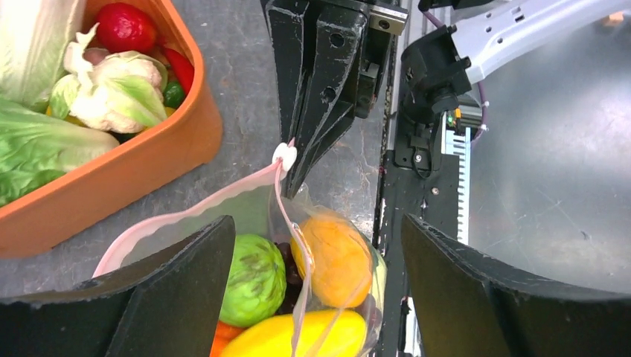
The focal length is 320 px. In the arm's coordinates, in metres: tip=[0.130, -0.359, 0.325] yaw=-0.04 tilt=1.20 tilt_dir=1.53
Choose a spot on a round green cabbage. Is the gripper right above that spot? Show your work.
Round green cabbage: pixel (257, 282)
Going straight down, the gripper lands at: (319, 247)
Offset right in the image ≈ -0.046 m
Offset up in the image ≈ -0.027 m
Image right, in the arm's axes = (cos(yaw), sin(yaw)) = (cos(-0.04), sin(-0.04)) = (0.999, -0.040)
Image up, in the arm's axes = (-sin(yaw), cos(yaw)) = (0.040, 0.999)
Move = offset right × image right + offset up × image up = -0.046 × (0.999, -0.040) + (-0.027) × (0.040, 0.999) = (-0.047, -0.025) m
New position = tip + move = (0.130, -0.359) + (-0.047, -0.025) = (0.083, -0.384) m
Distance to move = √((-0.047)² + (-0.025)²) = 0.053 m
Lined up (within 0.02 m)? 0.053 ≥ 0.02, so no
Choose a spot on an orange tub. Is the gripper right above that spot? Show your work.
Orange tub: pixel (42, 219)
Going straight down, the gripper lands at: (319, 247)
Offset right in the image ≈ -0.295 m
Offset up in the image ≈ 0.039 m
Image right, in the arm's axes = (cos(yaw), sin(yaw)) = (cos(-0.04), sin(-0.04)) = (0.999, -0.040)
Image up, in the arm's axes = (-sin(yaw), cos(yaw)) = (0.040, 0.999)
Move = offset right × image right + offset up × image up = -0.295 × (0.999, -0.040) + 0.039 × (0.040, 0.999) = (-0.293, 0.051) m
New position = tip + move = (0.130, -0.359) + (-0.293, 0.051) = (-0.163, -0.308) m
Distance to move = √((-0.293)² + 0.051²) = 0.297 m
Lined up (within 0.02 m)? 0.297 ≥ 0.02, so no
